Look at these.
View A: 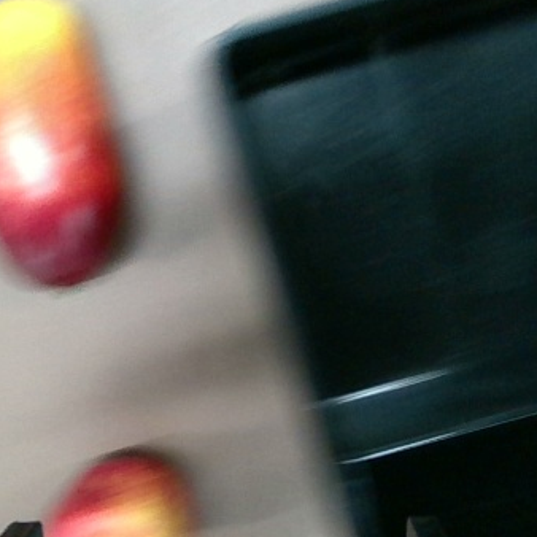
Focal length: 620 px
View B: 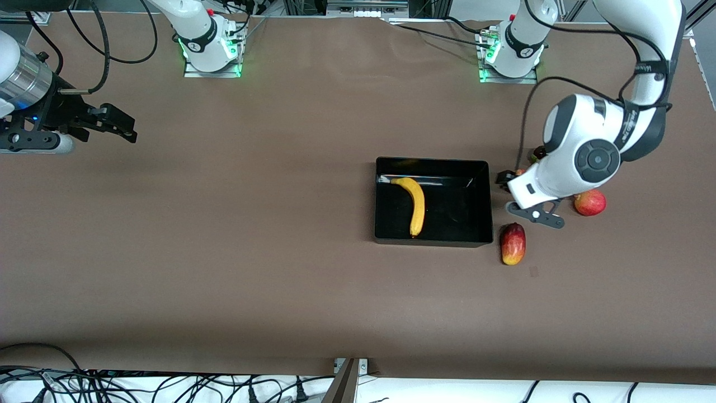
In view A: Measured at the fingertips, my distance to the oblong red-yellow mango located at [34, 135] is 165 mm.
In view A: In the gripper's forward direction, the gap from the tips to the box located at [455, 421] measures 182 mm.
